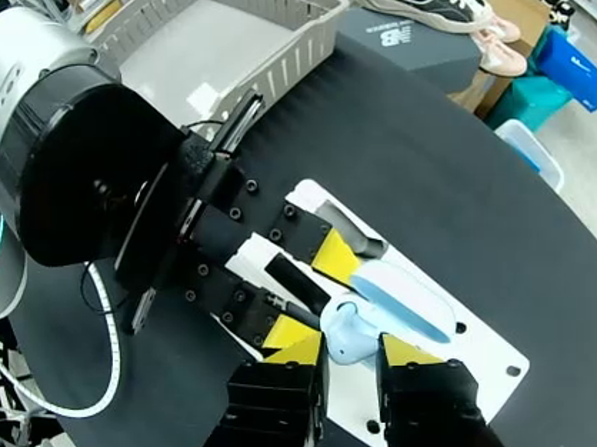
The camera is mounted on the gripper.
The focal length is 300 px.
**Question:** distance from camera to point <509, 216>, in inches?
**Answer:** ~10.2 inches

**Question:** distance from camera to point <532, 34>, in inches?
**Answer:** ~23.1 inches

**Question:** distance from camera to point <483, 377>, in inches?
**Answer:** ~8.5 inches

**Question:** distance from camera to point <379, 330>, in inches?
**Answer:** ~4.3 inches

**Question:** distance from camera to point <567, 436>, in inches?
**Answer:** ~7.0 inches

